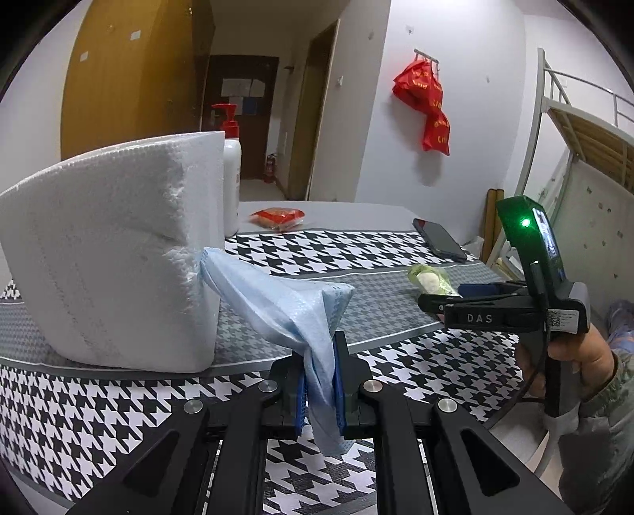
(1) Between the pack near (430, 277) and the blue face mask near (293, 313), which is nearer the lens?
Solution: the blue face mask
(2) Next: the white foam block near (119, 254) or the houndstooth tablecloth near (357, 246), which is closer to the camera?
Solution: the white foam block
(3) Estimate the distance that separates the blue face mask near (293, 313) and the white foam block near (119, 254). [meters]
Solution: 0.097 metres
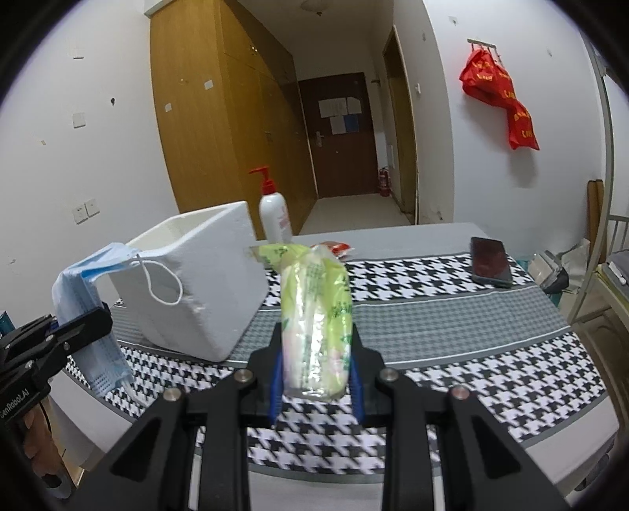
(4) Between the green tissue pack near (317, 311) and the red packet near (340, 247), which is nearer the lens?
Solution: the green tissue pack
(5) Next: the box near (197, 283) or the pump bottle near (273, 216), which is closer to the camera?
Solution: the box
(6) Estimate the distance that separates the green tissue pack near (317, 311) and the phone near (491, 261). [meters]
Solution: 0.397 metres
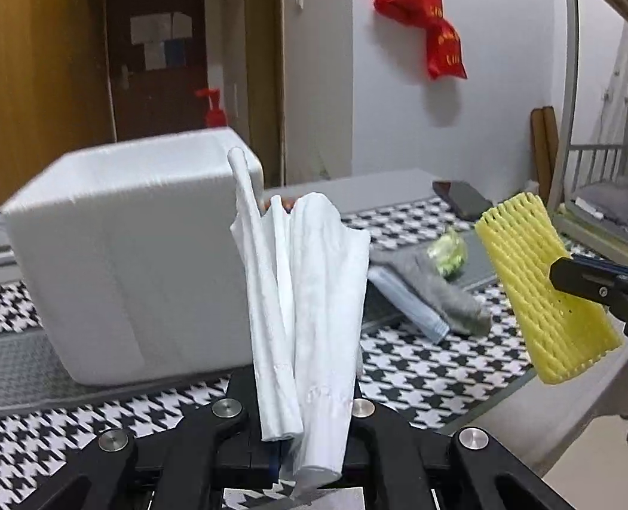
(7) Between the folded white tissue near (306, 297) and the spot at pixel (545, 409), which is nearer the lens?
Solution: the folded white tissue near (306, 297)
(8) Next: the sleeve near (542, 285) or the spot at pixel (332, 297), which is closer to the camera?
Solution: the spot at pixel (332, 297)
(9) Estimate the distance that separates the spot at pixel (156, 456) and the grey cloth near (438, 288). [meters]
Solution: 0.329 metres
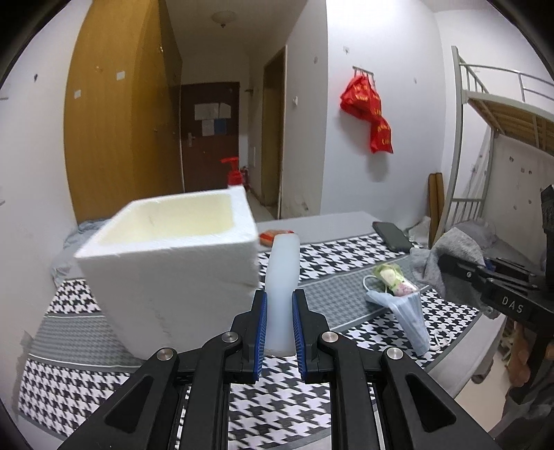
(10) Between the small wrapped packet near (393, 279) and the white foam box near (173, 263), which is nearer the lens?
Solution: the white foam box
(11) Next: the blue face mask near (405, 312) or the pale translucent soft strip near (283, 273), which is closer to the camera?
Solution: the pale translucent soft strip
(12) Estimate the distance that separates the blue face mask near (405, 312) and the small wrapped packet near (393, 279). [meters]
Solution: 0.107 metres
